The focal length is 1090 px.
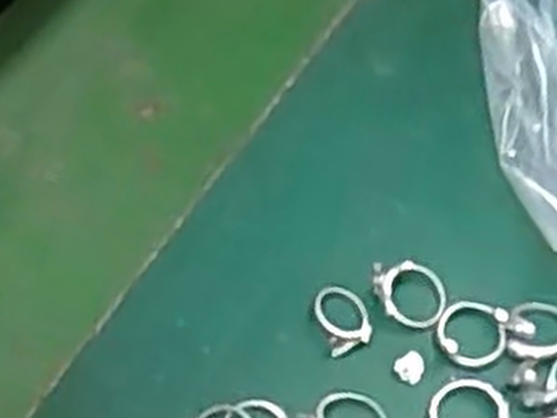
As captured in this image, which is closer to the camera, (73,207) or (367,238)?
(367,238)

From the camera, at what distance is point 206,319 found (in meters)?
0.336

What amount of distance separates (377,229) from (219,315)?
61 millimetres

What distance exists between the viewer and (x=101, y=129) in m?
1.258

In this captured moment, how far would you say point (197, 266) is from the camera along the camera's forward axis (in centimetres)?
34.4

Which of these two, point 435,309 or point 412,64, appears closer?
point 435,309

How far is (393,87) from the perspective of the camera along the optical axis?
388 mm

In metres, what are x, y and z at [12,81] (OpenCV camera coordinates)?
(-0.310, -0.149, 1.252)

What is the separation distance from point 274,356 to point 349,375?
0.078 feet

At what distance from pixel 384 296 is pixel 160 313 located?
0.229 feet

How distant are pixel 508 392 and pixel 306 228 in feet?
0.265

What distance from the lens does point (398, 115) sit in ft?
1.257

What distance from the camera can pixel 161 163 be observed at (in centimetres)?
124.7

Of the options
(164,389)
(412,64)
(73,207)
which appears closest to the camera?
(164,389)

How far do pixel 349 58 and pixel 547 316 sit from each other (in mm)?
116

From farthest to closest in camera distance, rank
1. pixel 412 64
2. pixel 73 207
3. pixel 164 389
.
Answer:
1. pixel 73 207
2. pixel 412 64
3. pixel 164 389

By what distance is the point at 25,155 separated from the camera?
4.033 feet

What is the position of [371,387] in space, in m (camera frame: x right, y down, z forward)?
(0.028, 0.054, 0.330)

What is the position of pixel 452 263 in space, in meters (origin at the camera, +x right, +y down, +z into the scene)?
(0.055, 0.017, 0.352)

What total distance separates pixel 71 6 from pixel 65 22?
25 mm

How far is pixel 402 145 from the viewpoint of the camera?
0.377m

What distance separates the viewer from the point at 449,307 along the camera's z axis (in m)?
0.342

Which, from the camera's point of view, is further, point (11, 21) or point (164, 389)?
point (11, 21)
